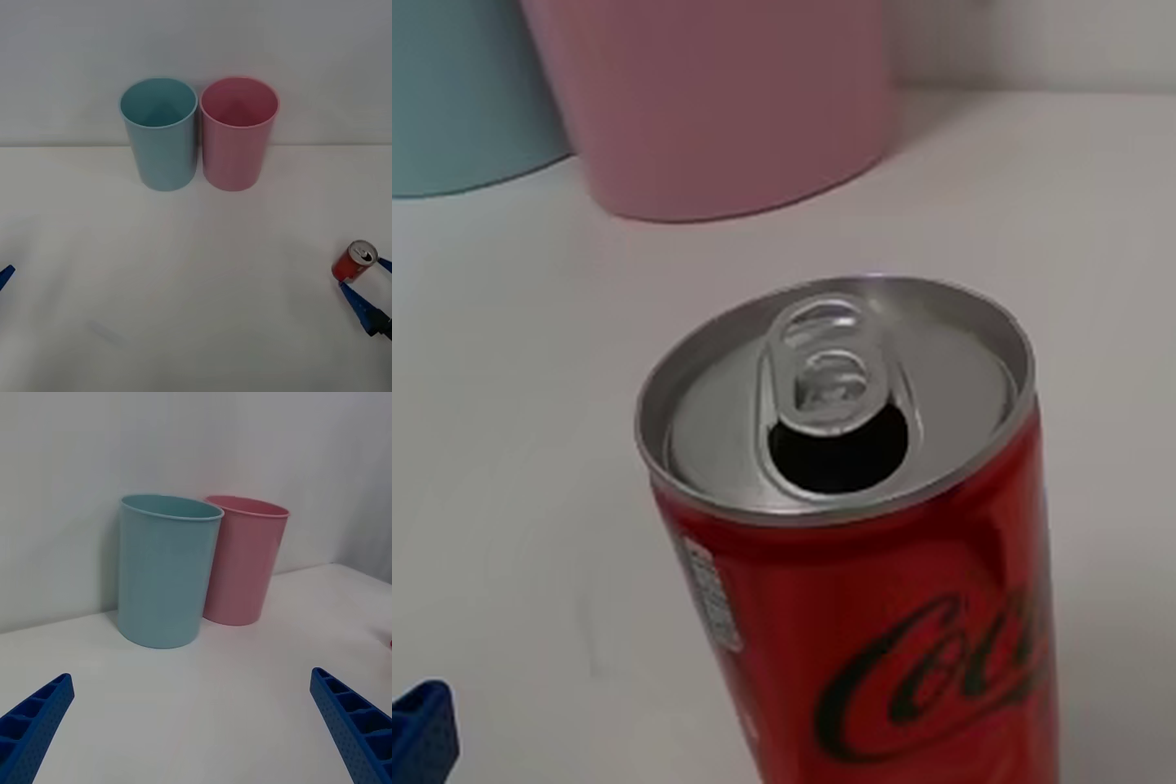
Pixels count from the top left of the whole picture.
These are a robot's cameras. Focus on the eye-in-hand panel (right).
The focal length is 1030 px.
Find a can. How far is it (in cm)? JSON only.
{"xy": [866, 600], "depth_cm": 12.1}
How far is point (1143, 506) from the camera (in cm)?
25.1
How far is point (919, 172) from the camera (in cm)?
43.6
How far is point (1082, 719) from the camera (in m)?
0.205
